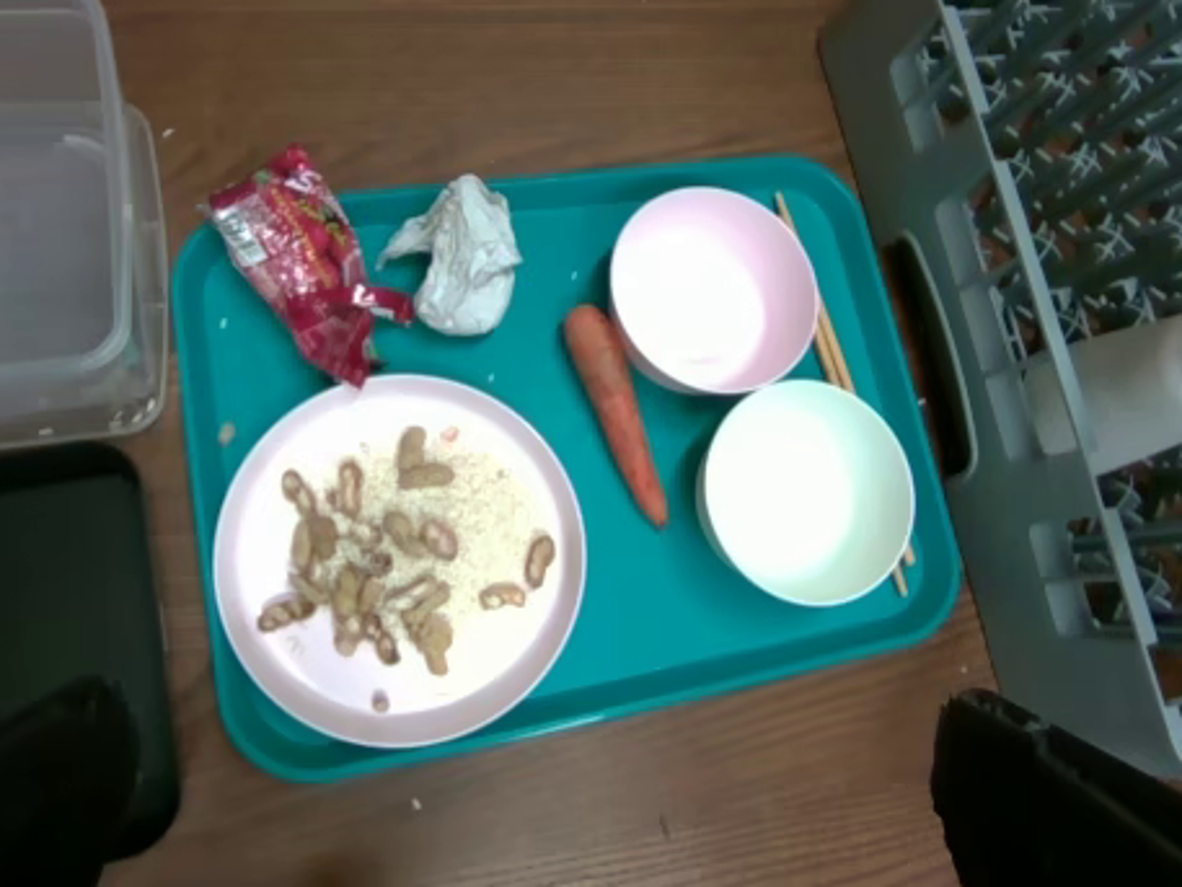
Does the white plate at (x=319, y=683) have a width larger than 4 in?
yes
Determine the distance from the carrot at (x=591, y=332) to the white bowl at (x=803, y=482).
5.7 in
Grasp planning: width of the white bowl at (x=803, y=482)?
4.6 in
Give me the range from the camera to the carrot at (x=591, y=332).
18.1 in
